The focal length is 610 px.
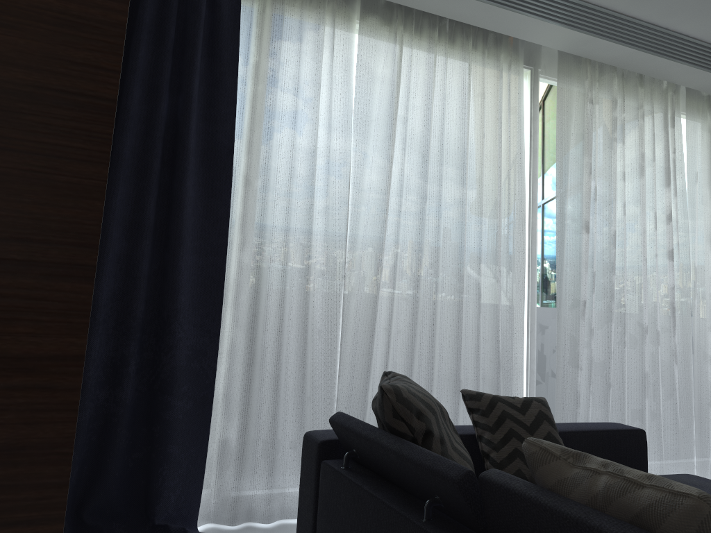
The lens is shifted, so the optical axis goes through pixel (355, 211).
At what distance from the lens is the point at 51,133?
98cm

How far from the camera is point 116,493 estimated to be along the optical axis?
243 centimetres

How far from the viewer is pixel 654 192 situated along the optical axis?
3889 mm

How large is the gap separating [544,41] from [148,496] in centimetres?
306

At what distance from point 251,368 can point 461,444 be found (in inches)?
42.0

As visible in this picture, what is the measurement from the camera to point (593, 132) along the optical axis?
3754 millimetres

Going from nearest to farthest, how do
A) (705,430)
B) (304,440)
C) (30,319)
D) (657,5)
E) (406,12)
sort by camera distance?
(30,319) < (304,440) < (657,5) < (406,12) < (705,430)

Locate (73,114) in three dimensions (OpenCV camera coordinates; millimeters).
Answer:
(-458, -158, 997)

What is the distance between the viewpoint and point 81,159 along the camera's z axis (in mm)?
994

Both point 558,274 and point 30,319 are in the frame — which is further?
point 558,274

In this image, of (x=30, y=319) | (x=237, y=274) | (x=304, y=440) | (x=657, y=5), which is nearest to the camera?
(x=30, y=319)

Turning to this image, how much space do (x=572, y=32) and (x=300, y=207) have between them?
1818 millimetres

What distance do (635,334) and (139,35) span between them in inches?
126

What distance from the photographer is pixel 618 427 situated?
2796mm

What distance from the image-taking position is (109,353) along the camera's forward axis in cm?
248

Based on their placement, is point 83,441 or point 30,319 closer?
point 30,319

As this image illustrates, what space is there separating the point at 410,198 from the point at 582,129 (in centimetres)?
124

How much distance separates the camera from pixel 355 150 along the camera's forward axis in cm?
312

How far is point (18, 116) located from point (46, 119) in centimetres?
4

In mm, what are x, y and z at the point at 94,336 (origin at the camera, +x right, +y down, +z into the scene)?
(-1023, 489, 2406)

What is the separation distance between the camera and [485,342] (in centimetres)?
333

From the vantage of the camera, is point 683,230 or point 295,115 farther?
point 683,230

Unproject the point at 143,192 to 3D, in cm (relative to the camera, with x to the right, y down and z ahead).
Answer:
(-89, -8, 259)
